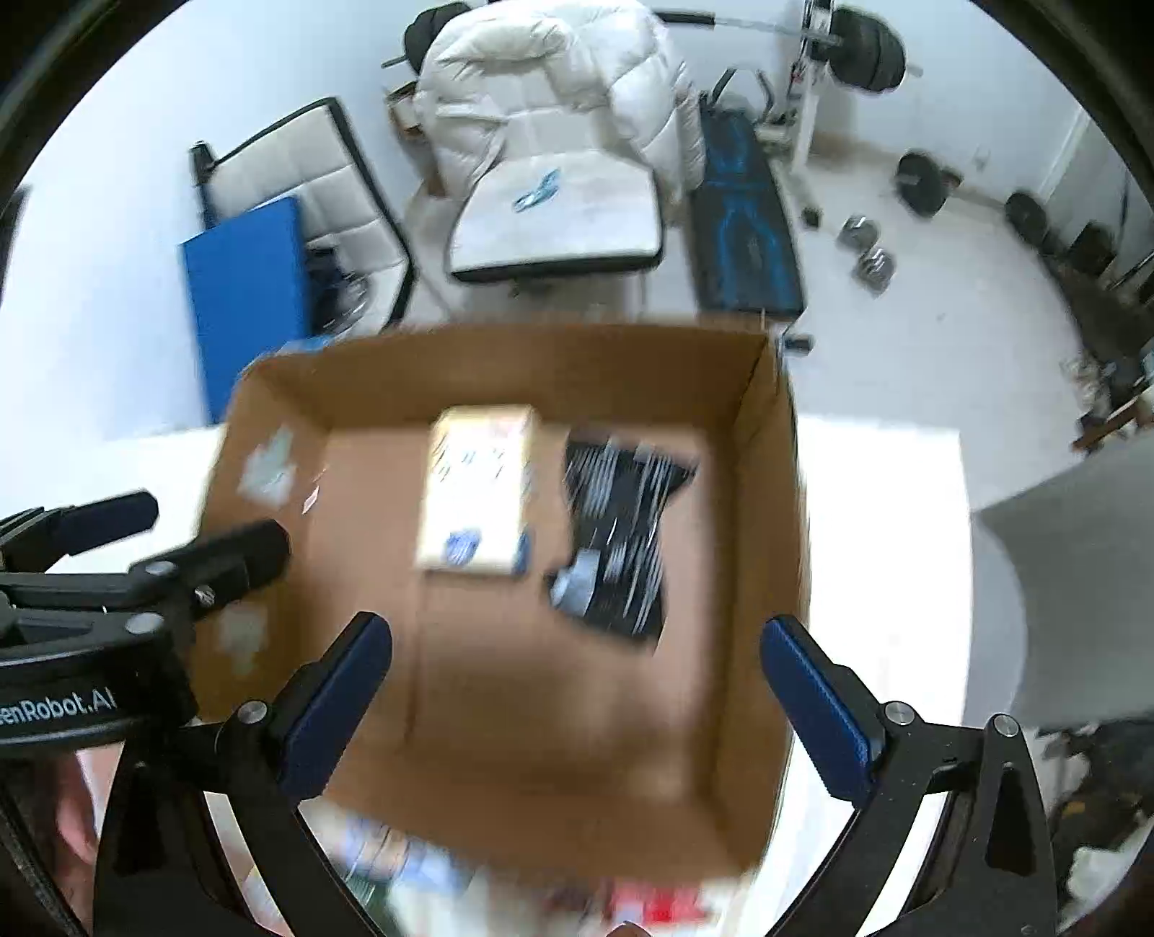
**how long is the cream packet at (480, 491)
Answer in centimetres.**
8.5 centimetres

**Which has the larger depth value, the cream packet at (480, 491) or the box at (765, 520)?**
the cream packet

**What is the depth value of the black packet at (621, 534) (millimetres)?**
211 millimetres

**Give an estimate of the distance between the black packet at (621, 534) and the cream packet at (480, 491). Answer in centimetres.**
7.1 centimetres

